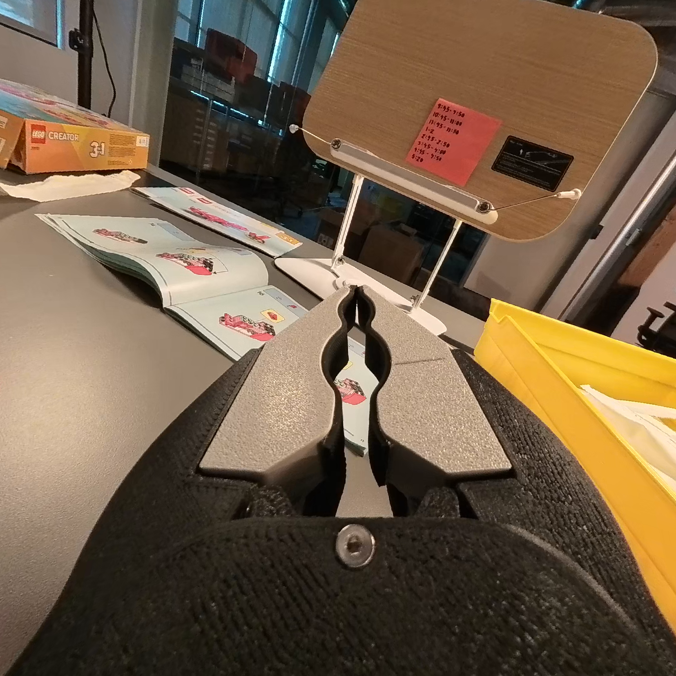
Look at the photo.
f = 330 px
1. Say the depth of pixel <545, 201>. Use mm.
319 mm
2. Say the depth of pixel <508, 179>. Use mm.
331 mm
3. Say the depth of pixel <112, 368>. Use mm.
209 mm
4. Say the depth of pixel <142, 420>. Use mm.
187 mm
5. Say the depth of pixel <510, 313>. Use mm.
272 mm
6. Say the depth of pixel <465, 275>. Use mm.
3795 mm
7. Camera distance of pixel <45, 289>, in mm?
247 mm
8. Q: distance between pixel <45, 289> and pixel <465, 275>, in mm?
4019 mm
